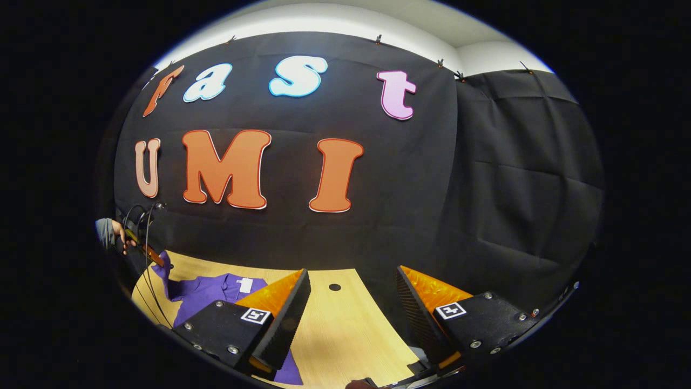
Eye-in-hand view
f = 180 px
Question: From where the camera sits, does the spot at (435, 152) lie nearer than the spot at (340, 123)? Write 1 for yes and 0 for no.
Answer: 0

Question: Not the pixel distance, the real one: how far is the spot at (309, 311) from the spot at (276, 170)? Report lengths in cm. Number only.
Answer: 57.6

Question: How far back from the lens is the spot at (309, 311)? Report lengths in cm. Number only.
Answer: 49.9

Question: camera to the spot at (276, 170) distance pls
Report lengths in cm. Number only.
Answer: 52.4

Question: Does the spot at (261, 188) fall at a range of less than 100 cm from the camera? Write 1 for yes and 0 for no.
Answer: 1

